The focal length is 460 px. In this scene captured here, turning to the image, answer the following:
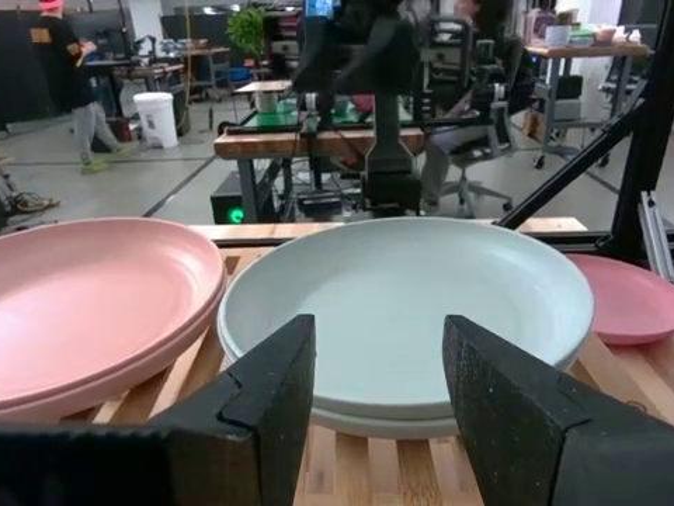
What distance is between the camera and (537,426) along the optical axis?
64 mm

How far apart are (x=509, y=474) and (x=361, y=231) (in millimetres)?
239

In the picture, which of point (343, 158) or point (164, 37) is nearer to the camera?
point (343, 158)

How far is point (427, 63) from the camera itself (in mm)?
365

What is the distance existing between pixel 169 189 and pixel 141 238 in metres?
3.380

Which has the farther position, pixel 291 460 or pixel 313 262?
pixel 313 262

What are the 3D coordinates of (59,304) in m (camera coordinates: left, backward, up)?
(0.186, -0.305, -0.034)

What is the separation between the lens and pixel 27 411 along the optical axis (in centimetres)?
19.4

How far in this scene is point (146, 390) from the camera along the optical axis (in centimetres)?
24.1

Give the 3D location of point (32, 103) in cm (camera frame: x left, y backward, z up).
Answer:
(326.2, -489.5, 160.5)

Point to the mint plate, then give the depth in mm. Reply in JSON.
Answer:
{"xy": [386, 416], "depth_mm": 170}

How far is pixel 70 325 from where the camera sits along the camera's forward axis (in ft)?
0.924

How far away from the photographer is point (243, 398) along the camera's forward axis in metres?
0.065

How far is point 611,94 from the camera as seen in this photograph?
12.536ft

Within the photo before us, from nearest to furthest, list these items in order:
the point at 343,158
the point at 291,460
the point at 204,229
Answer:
the point at 291,460 → the point at 204,229 → the point at 343,158

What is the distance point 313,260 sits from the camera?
0.291 meters

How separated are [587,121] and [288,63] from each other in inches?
162.97

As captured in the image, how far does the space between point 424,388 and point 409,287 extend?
0.289 feet
